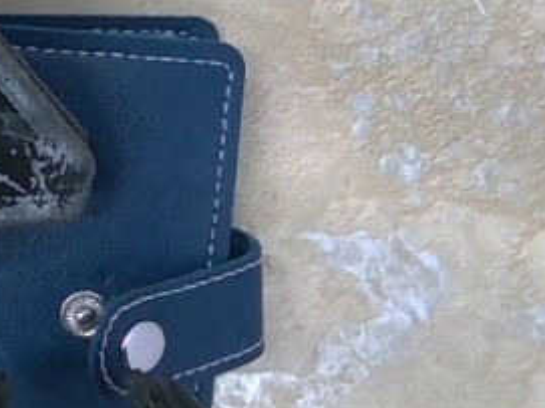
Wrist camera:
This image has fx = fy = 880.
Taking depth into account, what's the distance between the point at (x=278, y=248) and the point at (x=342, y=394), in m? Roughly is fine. Approximately 0.04 meters.
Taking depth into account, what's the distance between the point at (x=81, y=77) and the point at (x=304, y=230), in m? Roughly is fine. Approximately 0.06 meters.
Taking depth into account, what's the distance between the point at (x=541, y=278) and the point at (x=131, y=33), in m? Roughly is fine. Approximately 0.10 meters.
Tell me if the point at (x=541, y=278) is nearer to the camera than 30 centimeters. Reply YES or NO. YES.
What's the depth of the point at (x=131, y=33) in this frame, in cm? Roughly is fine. Depth: 16 centimeters.
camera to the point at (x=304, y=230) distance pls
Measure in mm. Maybe 187 millimeters.
